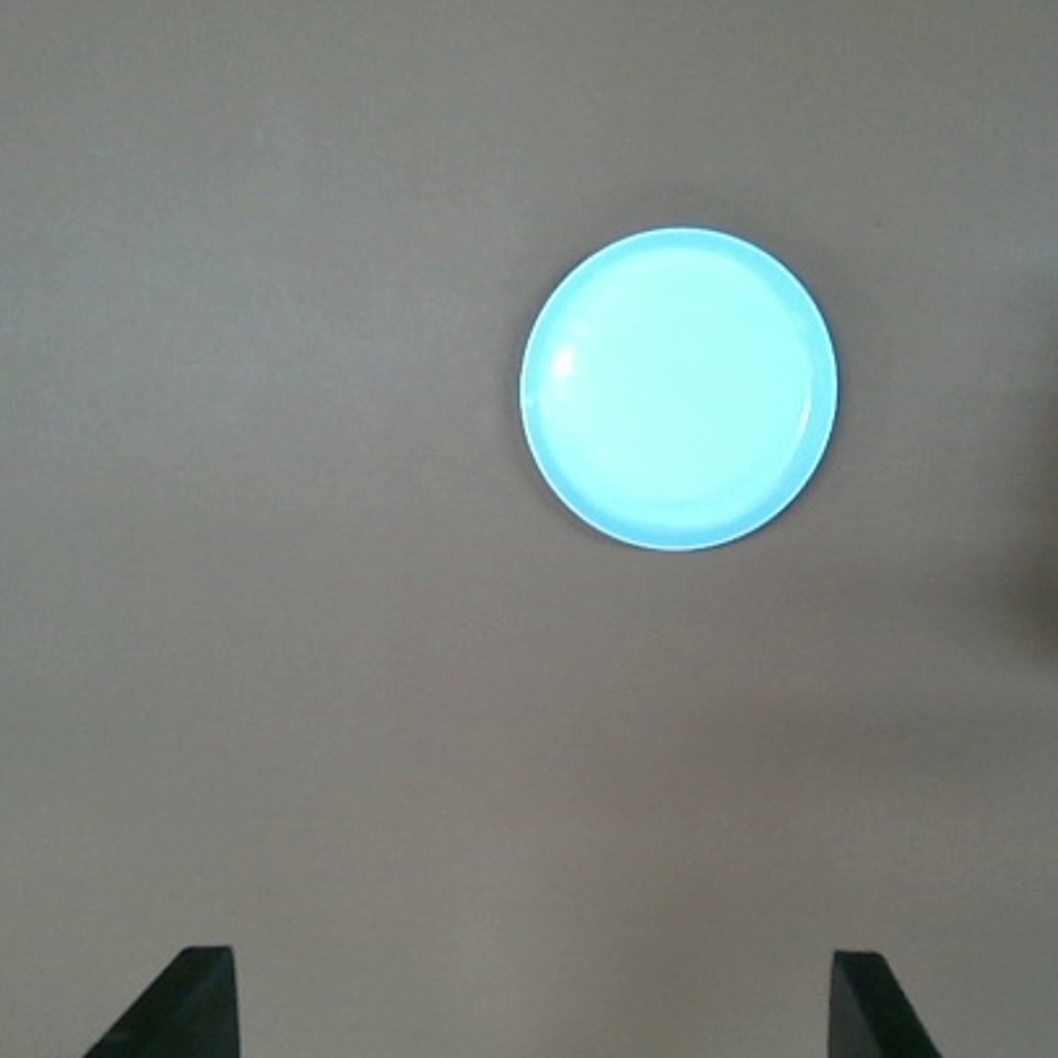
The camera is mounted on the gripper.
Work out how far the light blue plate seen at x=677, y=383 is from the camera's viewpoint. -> Approximately 60.3 cm.
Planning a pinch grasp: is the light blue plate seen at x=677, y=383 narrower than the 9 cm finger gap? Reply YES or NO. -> NO.
